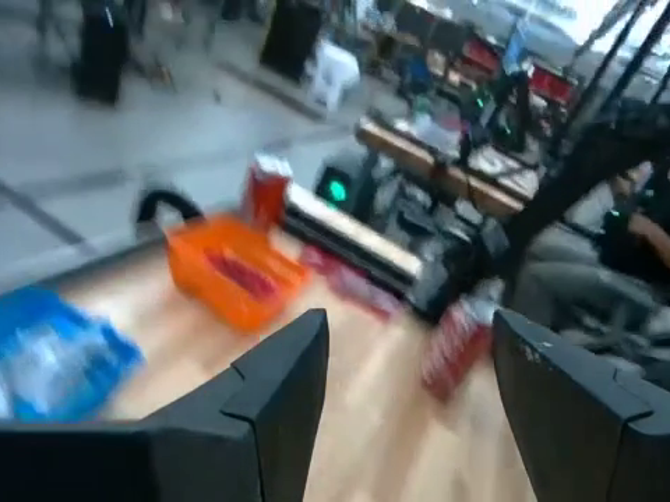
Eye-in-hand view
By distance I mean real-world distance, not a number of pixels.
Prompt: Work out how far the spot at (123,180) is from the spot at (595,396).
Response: Roughly 2.681 metres.

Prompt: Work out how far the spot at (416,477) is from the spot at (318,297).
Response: Roughly 0.284 metres.

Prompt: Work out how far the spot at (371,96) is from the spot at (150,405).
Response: Roughly 5.676 metres.

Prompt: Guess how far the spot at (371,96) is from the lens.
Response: I'd say 5.665 metres.

